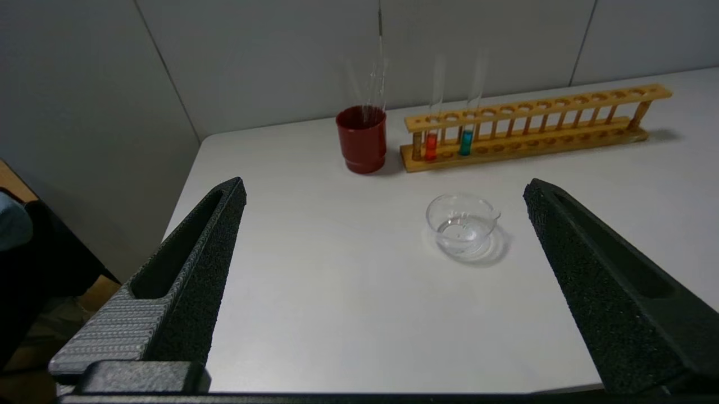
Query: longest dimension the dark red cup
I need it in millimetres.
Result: 111
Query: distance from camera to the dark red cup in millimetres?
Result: 556
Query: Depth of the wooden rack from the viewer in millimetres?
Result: 601
